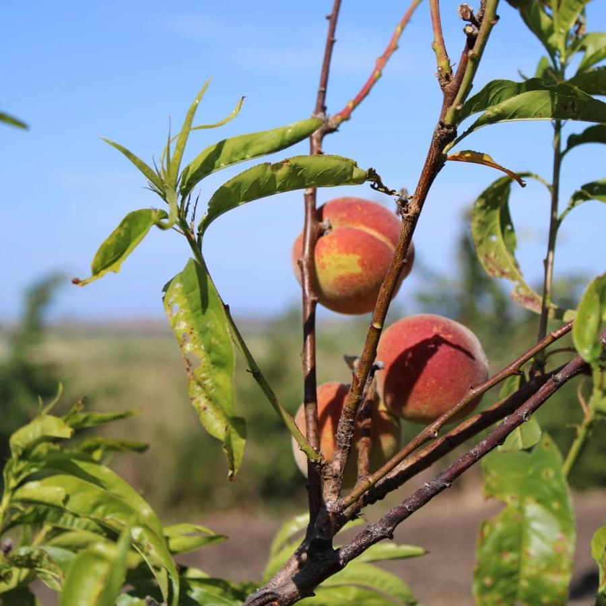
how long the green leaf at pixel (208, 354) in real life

0.102 metres

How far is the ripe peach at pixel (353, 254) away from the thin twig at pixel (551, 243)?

0.121 metres

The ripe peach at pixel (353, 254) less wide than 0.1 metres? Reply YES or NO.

YES

